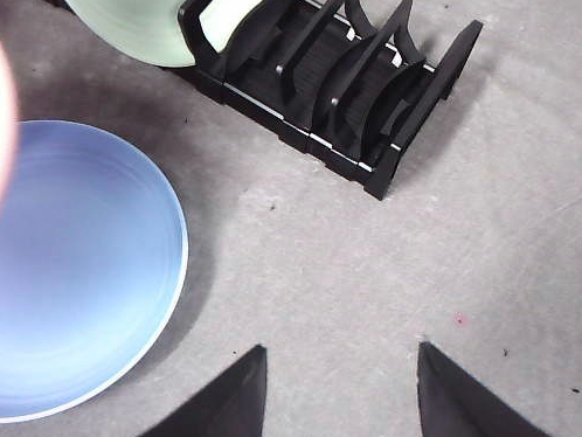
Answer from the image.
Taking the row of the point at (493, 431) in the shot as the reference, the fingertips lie above it.
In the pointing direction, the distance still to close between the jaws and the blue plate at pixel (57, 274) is 0.222 m.
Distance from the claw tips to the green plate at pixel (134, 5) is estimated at 0.333 m.
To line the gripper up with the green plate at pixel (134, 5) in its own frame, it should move 0.140 m left and 0.088 m up.
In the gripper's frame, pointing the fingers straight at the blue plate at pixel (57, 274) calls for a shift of 0.193 m left and 0.082 m down.
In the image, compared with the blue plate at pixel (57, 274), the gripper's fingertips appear lower.
